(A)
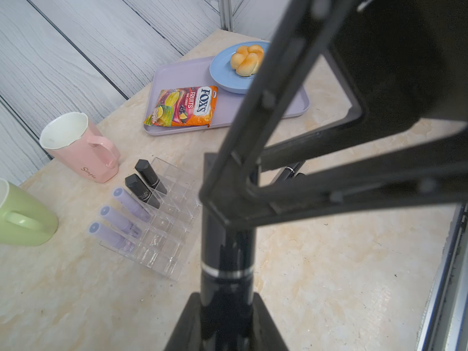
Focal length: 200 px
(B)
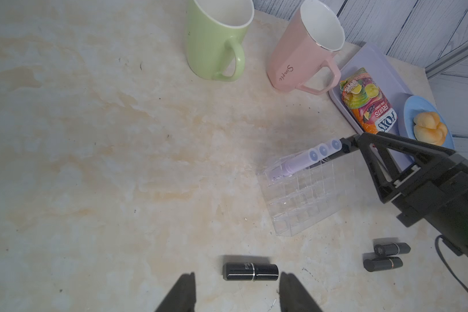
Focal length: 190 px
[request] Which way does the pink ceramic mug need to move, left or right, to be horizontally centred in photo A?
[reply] right
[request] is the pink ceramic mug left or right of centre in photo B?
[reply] right
